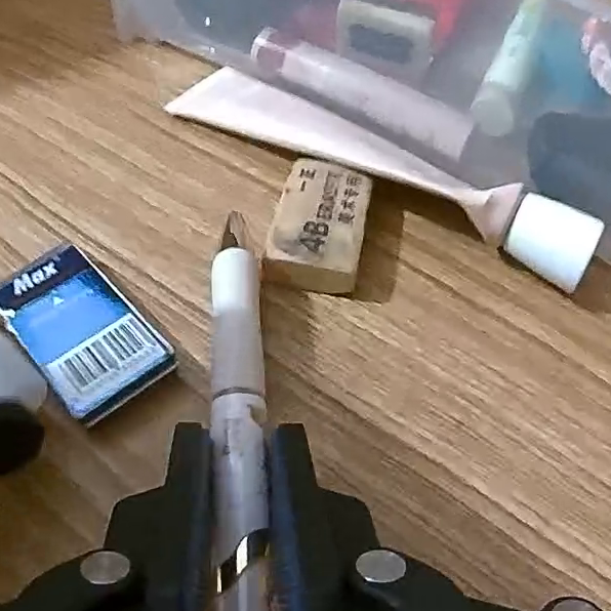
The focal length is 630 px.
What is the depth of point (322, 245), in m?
0.16
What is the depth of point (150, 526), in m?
0.09
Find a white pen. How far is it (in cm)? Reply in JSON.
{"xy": [238, 327], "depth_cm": 13.6}
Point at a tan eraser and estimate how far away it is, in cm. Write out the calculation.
Location: (317, 225)
Edges: (272, 218), (364, 234)
Size in pixels = sqrt((364 - 272)^2 + (234 - 218)^2) = 93 px
Actual size ≈ 2.5 cm
Distance from the camera = focal length * actual size / size in pixels = 630 * 2.5 / 93 = 16.9 cm
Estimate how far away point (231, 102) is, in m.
0.20
